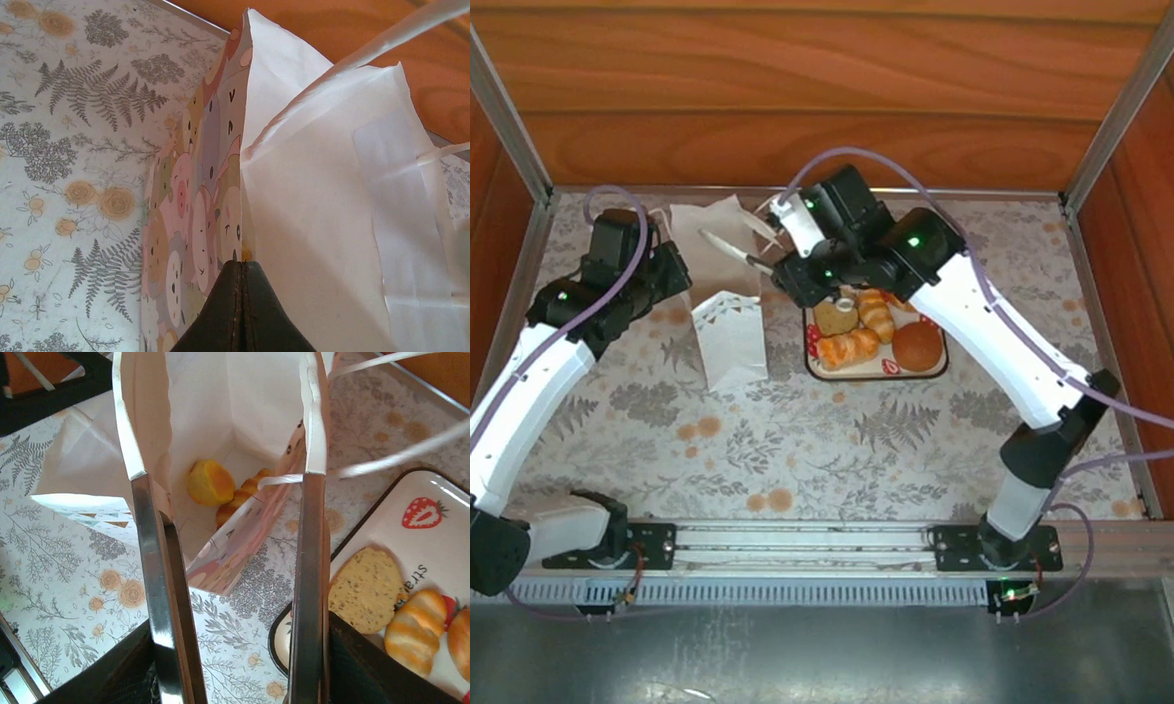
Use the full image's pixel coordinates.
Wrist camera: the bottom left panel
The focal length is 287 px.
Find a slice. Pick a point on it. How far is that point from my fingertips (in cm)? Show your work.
Where the fingertips would meet: pixel (241, 625), depth ≈ 9.6 cm
Slice: pixel (365, 590), depth ≈ 36.3 cm
Ahead = object depth − fingertip depth = 36.3 − 9.6 = 26.7 cm
Right of the fingertips ≈ 16.3 cm
Down from the fingertips ≈ 4.4 cm
Distance = √(ahead² + right² + down²) = √(26.7² + 16.3² + 4.4²) = 31.6 cm
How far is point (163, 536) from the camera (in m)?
0.079
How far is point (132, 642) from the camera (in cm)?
7.1
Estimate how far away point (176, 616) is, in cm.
7.2
